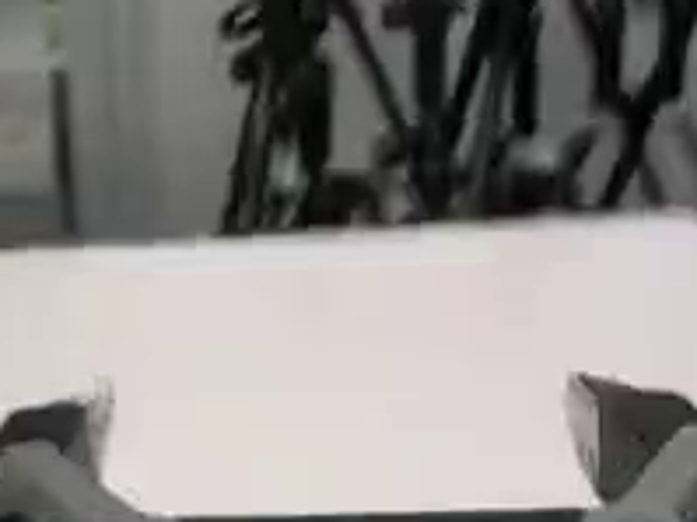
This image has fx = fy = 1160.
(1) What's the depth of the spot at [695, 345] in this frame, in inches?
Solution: 23.4 inches
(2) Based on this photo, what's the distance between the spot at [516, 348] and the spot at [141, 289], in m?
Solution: 0.218 meters
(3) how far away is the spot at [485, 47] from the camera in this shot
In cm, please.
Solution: 134.8 centimeters
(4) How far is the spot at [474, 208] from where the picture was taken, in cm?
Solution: 133.4 centimeters
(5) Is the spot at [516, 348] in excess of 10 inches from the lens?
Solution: yep
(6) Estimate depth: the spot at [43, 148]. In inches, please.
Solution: 46.4 inches
